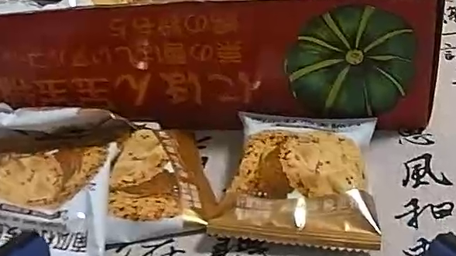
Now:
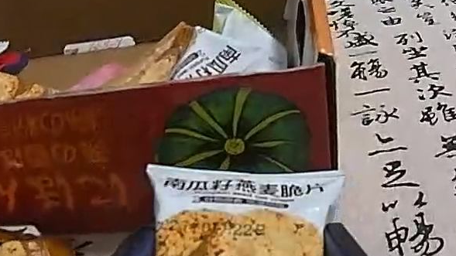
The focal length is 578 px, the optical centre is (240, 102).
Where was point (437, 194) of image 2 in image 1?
out of view
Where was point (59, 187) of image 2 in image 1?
[189, 83]
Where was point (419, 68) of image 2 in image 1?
out of view
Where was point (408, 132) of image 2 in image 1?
out of view
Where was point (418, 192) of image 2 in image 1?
out of view
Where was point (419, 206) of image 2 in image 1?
out of view
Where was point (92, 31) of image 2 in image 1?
out of view
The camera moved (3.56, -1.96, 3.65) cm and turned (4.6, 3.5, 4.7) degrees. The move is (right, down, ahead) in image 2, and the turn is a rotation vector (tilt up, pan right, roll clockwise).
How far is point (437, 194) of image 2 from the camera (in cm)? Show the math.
Same point in image 1: out of view, so can't triangulate
Depth by eye ~ 23.4 cm
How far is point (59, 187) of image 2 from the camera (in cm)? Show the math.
Same point in image 1: (189, 83)
Lens distortion: too large to triangulate
Depth by eye ~ 22.8 cm
